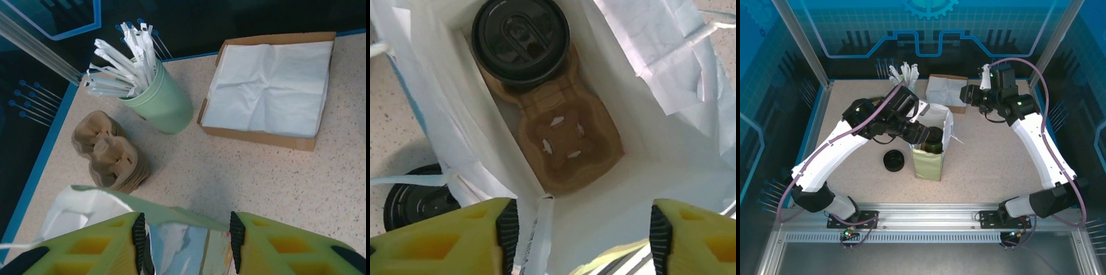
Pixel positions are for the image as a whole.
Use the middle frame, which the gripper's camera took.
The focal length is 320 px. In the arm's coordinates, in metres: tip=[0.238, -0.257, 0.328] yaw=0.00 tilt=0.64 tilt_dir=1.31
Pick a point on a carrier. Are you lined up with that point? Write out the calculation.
Carrier: pixel (571, 141)
Where the gripper would land, going straight down: (538, 160)
Gap right in the image ≈ 0.042 m
Gap up in the image ≈ 0.021 m
Image right, in the arm's axes = (cos(yaw), sin(yaw)) = (cos(0.00), sin(0.00)) = (1.000, 0.000)
Image up, in the arm's axes = (-sin(yaw), cos(yaw)) = (0.000, 1.000)
Move = gap right × image right + gap up × image up = 0.042 × (1.000, 0.000) + 0.021 × (0.000, 1.000) = (0.042, 0.021) m
New position = tip + move = (0.238, -0.257) + (0.042, 0.021) = (0.280, -0.236) m
Length of the move = √(0.042² + 0.021²) = 0.047 m
Lined up (within 0.02 m)? 0.047 ≥ 0.02, so no
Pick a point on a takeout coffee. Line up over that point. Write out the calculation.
Takeout coffee: pixel (520, 35)
Where the gripper would land, going straight down: (538, 160)
Gap right in the image ≈ -0.022 m
Gap up in the image ≈ 0.113 m
Image right, in the arm's axes = (cos(yaw), sin(yaw)) = (cos(0.00), sin(0.00)) = (1.000, 0.000)
Image up, in the arm's axes = (-sin(yaw), cos(yaw)) = (0.000, 1.000)
Move = gap right × image right + gap up × image up = -0.022 × (1.000, 0.000) + 0.113 × (0.000, 1.000) = (-0.022, 0.113) m
New position = tip + move = (0.238, -0.257) + (-0.022, 0.113) = (0.216, -0.144) m
Length of the move = √((-0.022)² + 0.113²) = 0.115 m
Lined up to begin with (within 0.02 m)? 0.115 ≥ 0.02, so no
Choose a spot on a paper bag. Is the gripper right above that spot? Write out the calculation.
Paper bag: pixel (674, 60)
Where the gripper would land, going straight down: (538, 160)
Gap right in the image ≈ 0.068 m
Gap up in the image ≈ 0.067 m
Image right, in the arm's axes = (cos(yaw), sin(yaw)) = (cos(0.00), sin(0.00)) = (1.000, 0.000)
Image up, in the arm's axes = (-sin(yaw), cos(yaw)) = (0.000, 1.000)
Move = gap right × image right + gap up × image up = 0.068 × (1.000, 0.000) + 0.067 × (0.000, 1.000) = (0.068, 0.067) m
New position = tip + move = (0.238, -0.257) + (0.068, 0.067) = (0.306, -0.190) m
Length of the move = √(0.068² + 0.067²) = 0.095 m
Lined up (within 0.02 m)? 0.095 ≥ 0.02, so no
